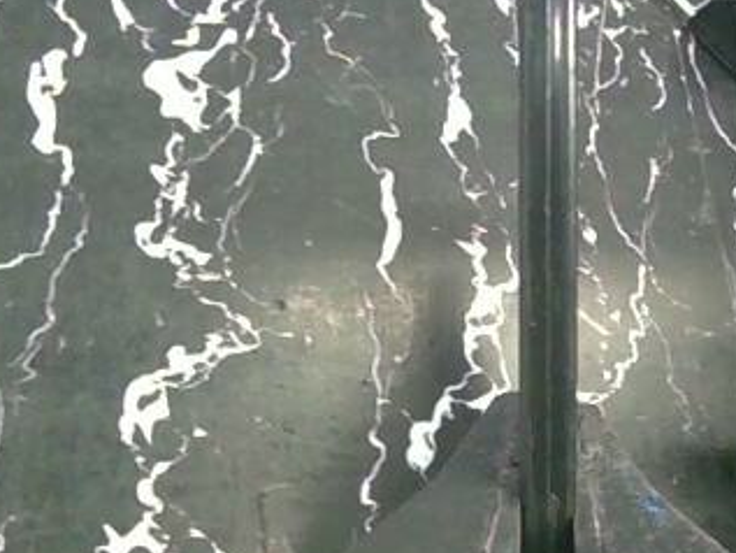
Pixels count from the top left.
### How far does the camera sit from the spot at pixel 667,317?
~45 centimeters

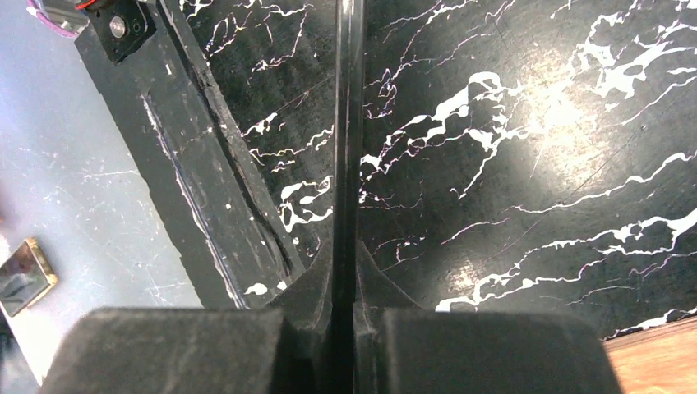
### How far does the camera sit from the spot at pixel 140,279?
~44 centimeters

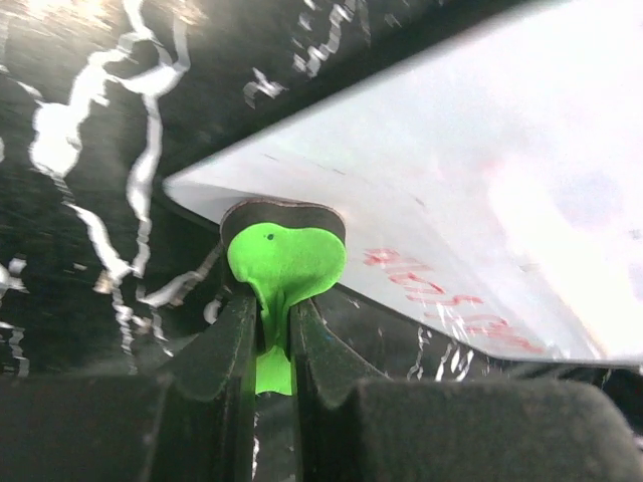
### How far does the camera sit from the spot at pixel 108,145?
~13 centimeters

